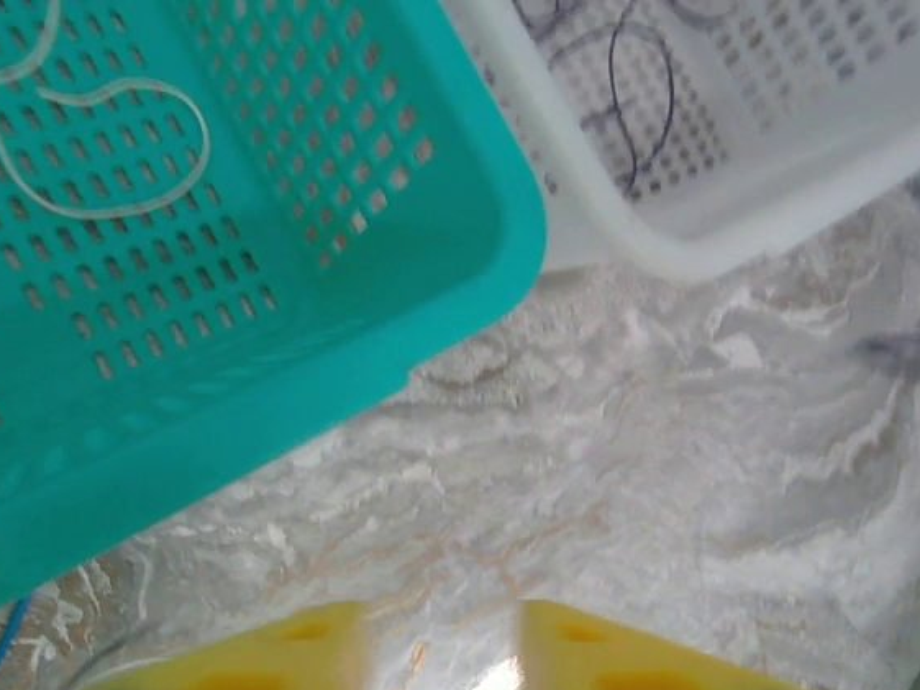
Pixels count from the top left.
Looking at this frame, how far are the fingertips from the white basket seen at (812, 102), in cm? A rough figure will do. Write numbers in words. Thirty-seven centimetres.
how far r the fingers from the teal basket seen at (102, 369)
Give it in cm. A rough figure will do. Write numbers in words. Seventeen centimetres.
